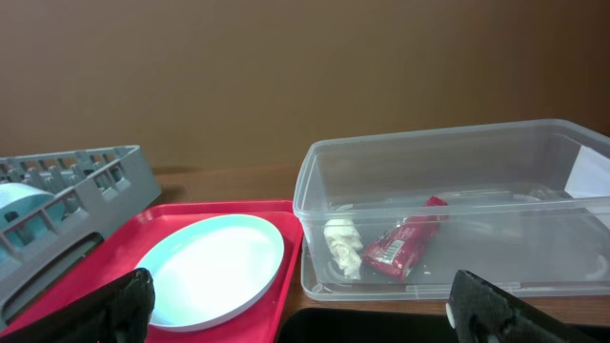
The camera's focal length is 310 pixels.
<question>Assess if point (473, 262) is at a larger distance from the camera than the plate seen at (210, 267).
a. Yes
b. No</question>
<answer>b.</answer>
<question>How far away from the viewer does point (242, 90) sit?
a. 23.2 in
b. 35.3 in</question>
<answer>a.</answer>
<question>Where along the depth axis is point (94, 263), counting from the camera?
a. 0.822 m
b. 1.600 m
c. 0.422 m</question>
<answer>c.</answer>
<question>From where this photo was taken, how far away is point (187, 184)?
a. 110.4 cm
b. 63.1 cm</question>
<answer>b.</answer>
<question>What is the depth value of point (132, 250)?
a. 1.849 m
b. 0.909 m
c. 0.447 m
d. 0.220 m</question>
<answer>c.</answer>
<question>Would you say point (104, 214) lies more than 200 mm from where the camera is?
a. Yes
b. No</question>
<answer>a.</answer>
